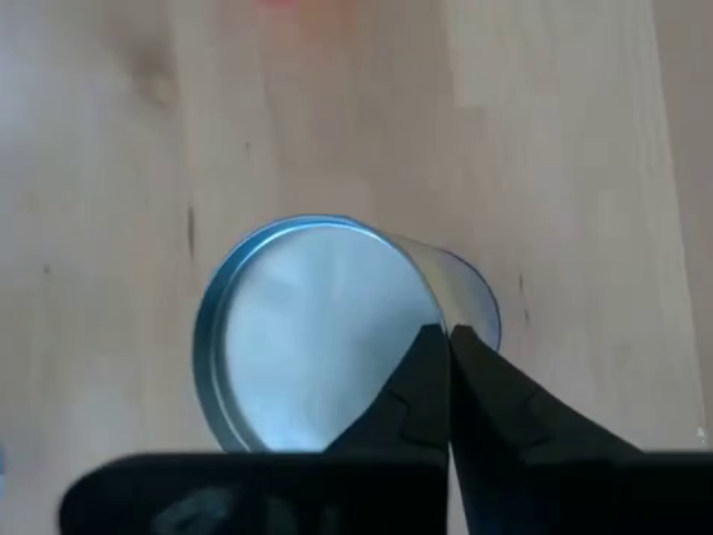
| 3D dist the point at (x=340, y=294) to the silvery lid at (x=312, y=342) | 0.014 m |
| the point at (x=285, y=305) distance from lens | 0.125 m |
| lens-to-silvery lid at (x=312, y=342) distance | 0.123 m |
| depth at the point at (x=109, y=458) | 0.272 m |
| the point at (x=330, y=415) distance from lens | 0.121 m |
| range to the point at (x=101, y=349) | 0.272 m |
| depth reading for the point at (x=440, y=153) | 0.231 m |
